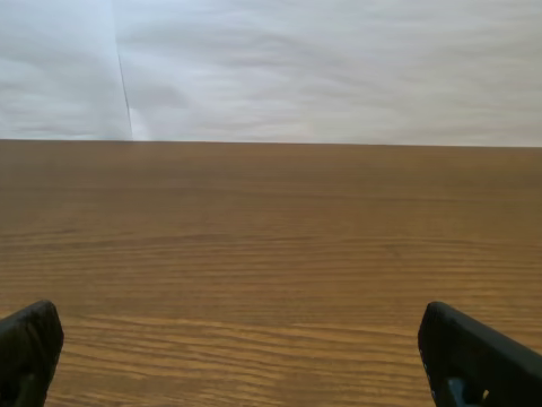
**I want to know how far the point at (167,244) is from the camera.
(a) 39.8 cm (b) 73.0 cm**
(a) 39.8 cm

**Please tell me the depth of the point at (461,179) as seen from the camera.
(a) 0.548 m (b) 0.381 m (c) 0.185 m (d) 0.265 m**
(a) 0.548 m

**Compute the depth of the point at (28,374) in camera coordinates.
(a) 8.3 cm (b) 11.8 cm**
(a) 8.3 cm

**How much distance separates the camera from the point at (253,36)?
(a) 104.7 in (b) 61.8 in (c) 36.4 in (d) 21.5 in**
(d) 21.5 in

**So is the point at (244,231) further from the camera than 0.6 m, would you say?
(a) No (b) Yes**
(a) No

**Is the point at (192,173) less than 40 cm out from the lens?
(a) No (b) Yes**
(a) No

